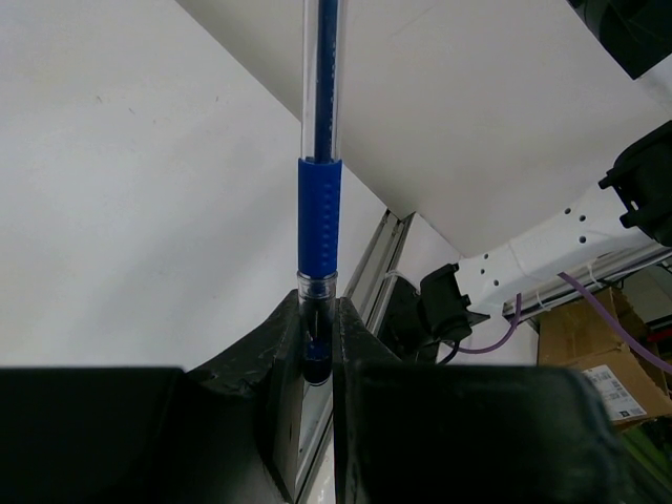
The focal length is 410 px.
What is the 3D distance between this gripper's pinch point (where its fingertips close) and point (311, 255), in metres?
0.043

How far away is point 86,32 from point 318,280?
2.021ft

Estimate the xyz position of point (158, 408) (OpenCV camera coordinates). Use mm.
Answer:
(-16, 14, 37)

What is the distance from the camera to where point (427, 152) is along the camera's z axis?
2.465ft

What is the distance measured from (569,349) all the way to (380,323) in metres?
0.449

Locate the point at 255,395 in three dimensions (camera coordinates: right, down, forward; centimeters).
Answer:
(-1.2, 2.1, 6.2)

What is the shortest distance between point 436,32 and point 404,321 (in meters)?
0.447

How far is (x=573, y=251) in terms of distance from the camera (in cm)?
39.4

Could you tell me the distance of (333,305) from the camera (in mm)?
118

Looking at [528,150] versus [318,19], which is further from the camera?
[528,150]

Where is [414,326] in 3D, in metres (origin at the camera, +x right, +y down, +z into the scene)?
(0.109, 0.098, 0.573)

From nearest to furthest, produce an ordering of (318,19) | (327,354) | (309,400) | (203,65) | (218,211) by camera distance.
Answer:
(318,19) < (327,354) < (309,400) < (218,211) < (203,65)

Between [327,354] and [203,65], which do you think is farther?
[203,65]

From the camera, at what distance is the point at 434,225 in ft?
2.735

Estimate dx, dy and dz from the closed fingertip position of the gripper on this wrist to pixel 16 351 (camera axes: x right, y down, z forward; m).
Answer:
(-0.251, 0.060, 0.179)

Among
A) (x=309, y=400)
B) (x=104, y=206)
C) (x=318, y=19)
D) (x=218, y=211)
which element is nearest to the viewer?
(x=318, y=19)

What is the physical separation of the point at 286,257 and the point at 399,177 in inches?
13.51

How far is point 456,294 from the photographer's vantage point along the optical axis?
50.5 cm

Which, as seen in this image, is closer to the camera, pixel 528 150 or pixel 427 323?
pixel 427 323

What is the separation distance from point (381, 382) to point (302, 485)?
17.86 inches

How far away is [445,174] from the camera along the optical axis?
0.765 metres

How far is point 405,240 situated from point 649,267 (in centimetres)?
43.7

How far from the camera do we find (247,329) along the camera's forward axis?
469mm

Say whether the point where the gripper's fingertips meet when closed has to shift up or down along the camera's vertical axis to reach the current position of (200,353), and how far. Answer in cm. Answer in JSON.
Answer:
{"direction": "down", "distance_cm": 8.3}

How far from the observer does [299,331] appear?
0.123 metres

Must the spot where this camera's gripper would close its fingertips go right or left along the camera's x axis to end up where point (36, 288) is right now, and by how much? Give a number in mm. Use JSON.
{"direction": "left", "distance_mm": 257}

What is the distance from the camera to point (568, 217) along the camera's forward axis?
0.402m
